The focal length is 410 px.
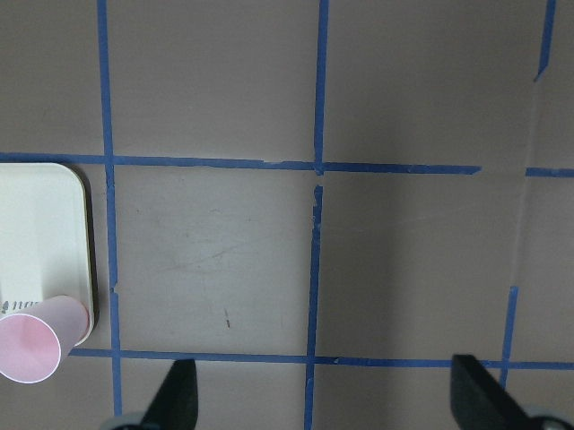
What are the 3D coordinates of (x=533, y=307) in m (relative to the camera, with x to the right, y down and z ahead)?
(0.295, 0.114, 0.503)

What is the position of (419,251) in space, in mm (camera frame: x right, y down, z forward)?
(152, 44, 492)

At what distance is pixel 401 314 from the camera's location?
19.91 inches

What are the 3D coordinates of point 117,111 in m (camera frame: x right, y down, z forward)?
(-0.196, -0.116, 0.467)

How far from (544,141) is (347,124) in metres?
0.23

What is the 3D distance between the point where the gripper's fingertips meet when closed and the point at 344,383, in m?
0.40

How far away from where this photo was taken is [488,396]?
119 millimetres

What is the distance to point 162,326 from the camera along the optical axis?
1.676 feet

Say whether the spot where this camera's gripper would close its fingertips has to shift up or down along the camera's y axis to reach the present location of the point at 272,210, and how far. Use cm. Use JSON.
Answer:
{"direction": "up", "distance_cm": 6.2}

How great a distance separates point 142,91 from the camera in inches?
18.23

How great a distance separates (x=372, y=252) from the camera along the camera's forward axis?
0.49 metres

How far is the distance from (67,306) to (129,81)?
0.873 feet

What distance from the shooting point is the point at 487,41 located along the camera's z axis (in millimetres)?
451

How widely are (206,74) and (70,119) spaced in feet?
0.54

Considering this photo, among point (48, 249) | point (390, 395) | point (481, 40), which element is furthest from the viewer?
point (390, 395)

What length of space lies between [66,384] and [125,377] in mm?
76

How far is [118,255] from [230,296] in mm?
141

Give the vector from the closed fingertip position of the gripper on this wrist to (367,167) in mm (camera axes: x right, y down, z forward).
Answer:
(76, -113, 315)

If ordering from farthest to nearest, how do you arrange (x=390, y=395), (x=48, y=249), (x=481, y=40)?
1. (x=390, y=395)
2. (x=48, y=249)
3. (x=481, y=40)

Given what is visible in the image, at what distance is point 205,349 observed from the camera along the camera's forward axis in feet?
1.69

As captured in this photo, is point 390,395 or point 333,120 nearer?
point 333,120

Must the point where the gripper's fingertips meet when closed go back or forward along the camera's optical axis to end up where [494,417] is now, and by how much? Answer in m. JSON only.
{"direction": "back", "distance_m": 0.046}

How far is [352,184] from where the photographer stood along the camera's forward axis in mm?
479

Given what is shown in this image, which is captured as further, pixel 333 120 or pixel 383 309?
pixel 383 309

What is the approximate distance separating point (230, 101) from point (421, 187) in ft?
0.78

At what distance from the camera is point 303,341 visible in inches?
20.19

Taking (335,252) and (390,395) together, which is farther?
(390,395)
